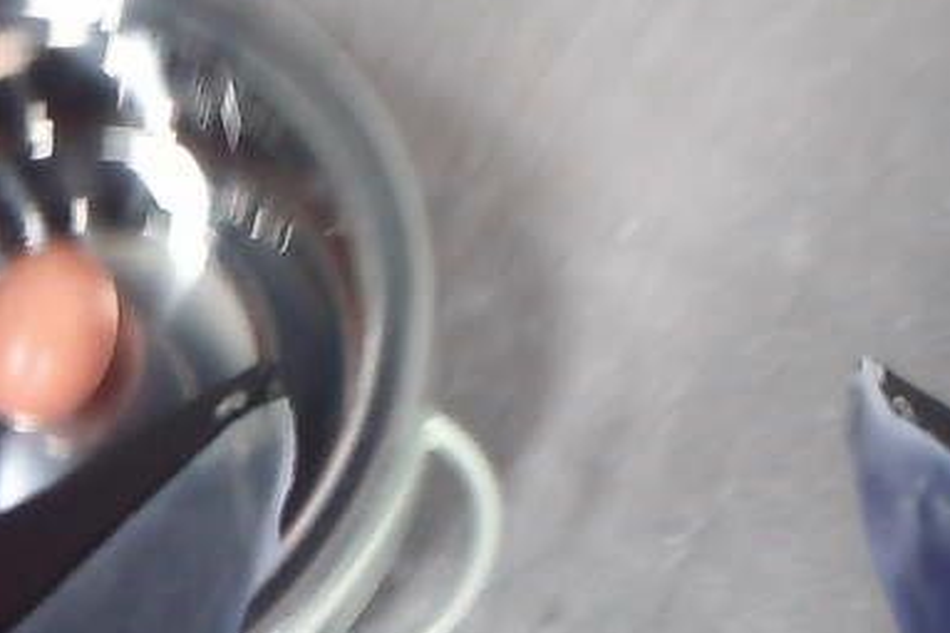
[INFO] fingertip plane to the pot at (393, 227): 182 mm.
[INFO] the egg at (45, 333) horizontal offset from tool tip: Left 169 mm.
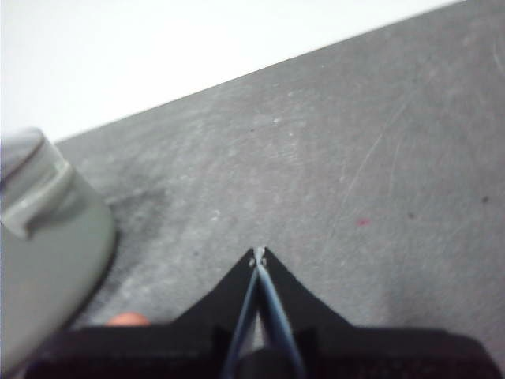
[INFO] fingertip plane to the pot at (47, 238): 145 mm.
[INFO] the pot at (47, 238) horizontal offset from tool tip: Left 174 mm.
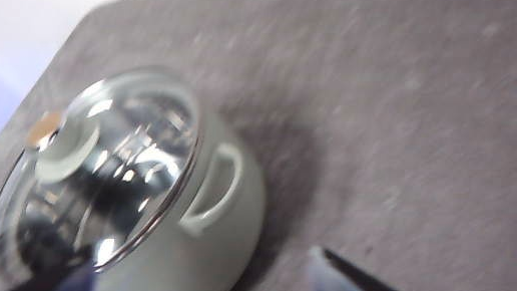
[INFO] fingertip plane to the pot at (175, 230): 176 mm.
[INFO] the pot at (175, 230) horizontal offset from tool tip: Left 20 mm.
